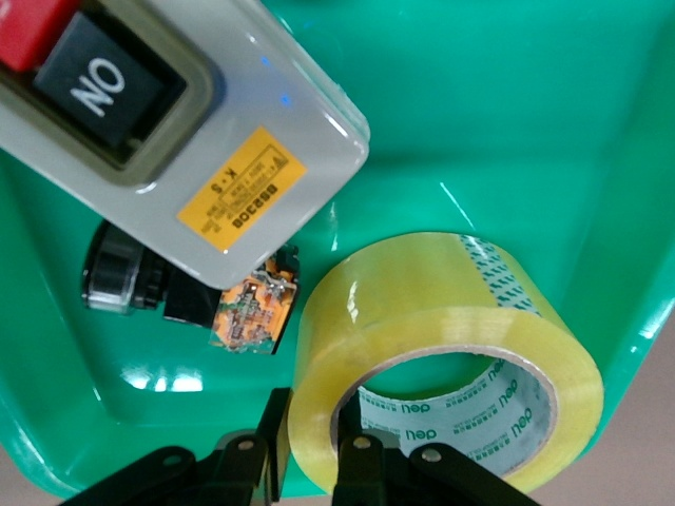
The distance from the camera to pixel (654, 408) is 23.1 centimetres.
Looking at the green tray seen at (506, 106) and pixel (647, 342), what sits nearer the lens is the green tray seen at (506, 106).
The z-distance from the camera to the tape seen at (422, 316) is 11.7 centimetres.
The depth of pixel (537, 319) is 11.9 centimetres.
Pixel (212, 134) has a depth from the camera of 8.2 centimetres.
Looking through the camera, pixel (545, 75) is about 12.8 centimetres away.
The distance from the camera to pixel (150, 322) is 17.0 centimetres.
